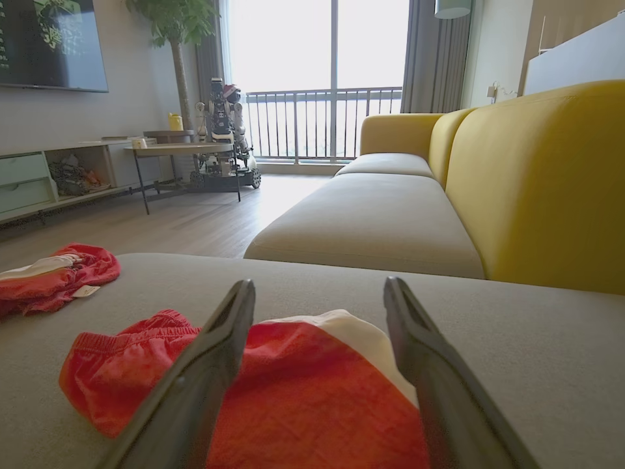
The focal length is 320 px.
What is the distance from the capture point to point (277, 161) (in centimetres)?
434.8

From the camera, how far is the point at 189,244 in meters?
1.783

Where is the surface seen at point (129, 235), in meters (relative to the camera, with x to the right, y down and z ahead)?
(-1.114, 0.007, 1.955)

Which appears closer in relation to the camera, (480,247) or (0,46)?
(480,247)

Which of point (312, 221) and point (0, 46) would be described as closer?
point (312, 221)

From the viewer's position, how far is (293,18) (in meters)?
3.916

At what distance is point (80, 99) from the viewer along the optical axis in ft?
8.601

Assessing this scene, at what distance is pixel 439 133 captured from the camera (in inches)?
84.95

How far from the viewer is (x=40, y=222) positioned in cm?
226.1

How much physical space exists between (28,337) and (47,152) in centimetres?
258.5

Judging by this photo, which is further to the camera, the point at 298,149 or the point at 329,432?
the point at 298,149

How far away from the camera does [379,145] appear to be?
9.728 feet

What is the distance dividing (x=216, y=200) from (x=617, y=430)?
286.2cm

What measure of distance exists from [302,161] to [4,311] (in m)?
4.032

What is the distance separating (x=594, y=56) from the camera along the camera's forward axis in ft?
3.235

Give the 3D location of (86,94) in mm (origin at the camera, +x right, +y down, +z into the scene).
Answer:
(-1841, -1139, 2674)

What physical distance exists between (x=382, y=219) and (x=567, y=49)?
1.019m

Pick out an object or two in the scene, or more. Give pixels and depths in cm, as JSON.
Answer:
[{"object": "red cloth", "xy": [314, 391], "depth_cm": 23.0}]
